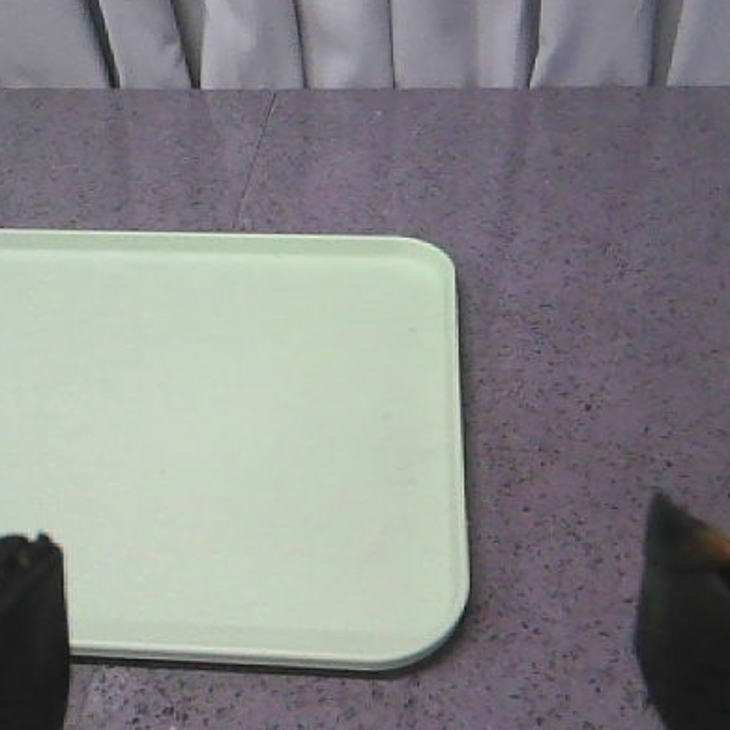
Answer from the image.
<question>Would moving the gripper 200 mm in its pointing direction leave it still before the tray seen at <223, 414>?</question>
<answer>Yes.</answer>
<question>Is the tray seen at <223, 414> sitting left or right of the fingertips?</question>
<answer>Left.</answer>
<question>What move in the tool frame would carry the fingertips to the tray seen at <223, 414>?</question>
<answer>Left: 52 mm, then down: 105 mm, then forward: 277 mm.</answer>
